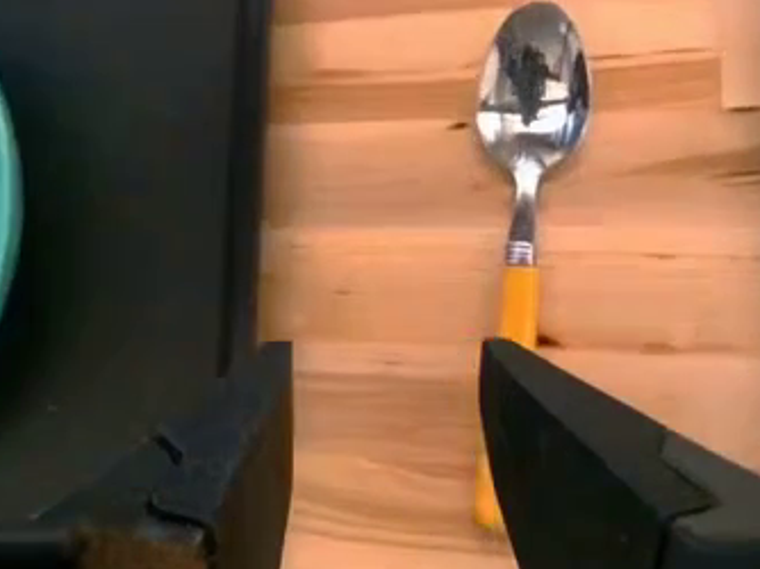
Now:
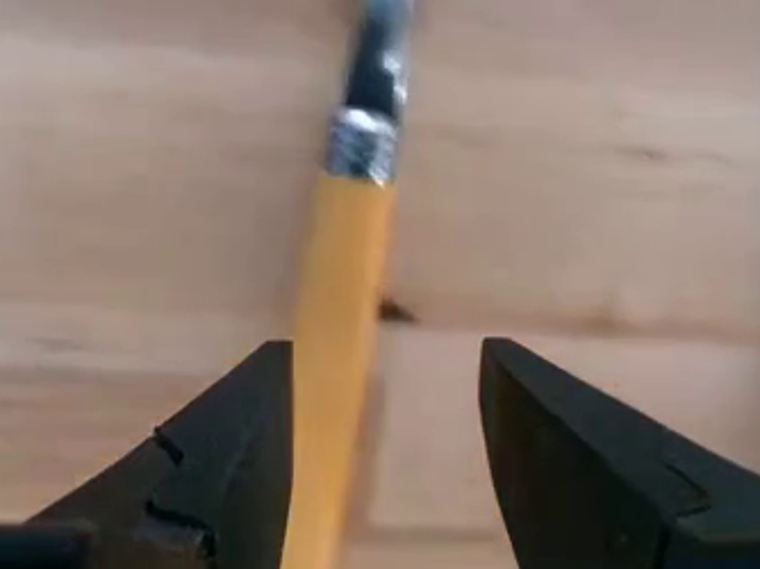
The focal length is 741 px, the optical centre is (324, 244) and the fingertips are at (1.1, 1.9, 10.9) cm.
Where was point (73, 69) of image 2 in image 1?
[399, 237]
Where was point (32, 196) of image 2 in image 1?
[381, 290]
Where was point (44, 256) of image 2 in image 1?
[385, 318]
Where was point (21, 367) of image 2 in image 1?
[372, 374]
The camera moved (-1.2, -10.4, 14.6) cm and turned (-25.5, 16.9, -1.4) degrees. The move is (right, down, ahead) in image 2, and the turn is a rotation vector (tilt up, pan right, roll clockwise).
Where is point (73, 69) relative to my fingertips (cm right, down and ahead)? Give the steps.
Match in image 1: (399, 237)
Lens distortion: small
Corrected for the turn = (399, 237) rotated by (25.5, -16.9, 1.4) degrees = (175, -124)
Parallax in y = -124 - 69 = -193 px
Pixels from centre = -124 - 244 = -368 px
Depth = (focal length * move down - pixels from centre * move ahead) / parallax = (741 * (-10.4) - (-368) * 14.6) / (-193) = (-7706.4 - (-5372.8)) / (-193) = -2333.6 / (-193) = 12.1 cm
Right of the camera = (x - centre x) * depth / focal length = (73 - 324) * 12.1 / 741 = -4.1 cm
Down from the camera = (y - centre y) * depth / focal length = (69 - 244) * 12.1 / 741 = -2.9 cm
From the fingertips = (right, down, depth) - fingertips = (-4.1, -2.9, 12.1) - (1.1, 1.9, 10.9) = (-5.2, -4.8, 1.2) cm
Between the fingers? no
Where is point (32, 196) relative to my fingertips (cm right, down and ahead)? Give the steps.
Match in image 1: (381, 290)
Lens distortion: small
Corrected for the turn = (381, 290) rotated by (25.5, -16.9, 1.4) degrees = (155, -62)
Parallax in y = -62 - 196 = -258 px
Pixels from centre = -62 - 244 = -306 px
Depth = (focal length * move down - pixels from centre * move ahead) / parallax = (741 * (-10.4) - (-306) * 14.6) / (-258) = (-7706.4 - (-4467.6)) / (-258) = -3238.8 / (-258) = 12.6 cm
Right of the camera = (x - centre x) * depth / focal length = (32 - 324) * 12.6 / 741 = -5.0 cm
Down from the camera = (y - centre y) * depth / focal length = (196 - 244) * 12.6 / 741 = -0.8 cm
From the fingertips = (right, down, depth) - fingertips = (-5.0, -0.8, 12.6) - (1.1, 1.9, 10.9) = (-6.1, -2.7, 1.7) cm
Between the fingers? no
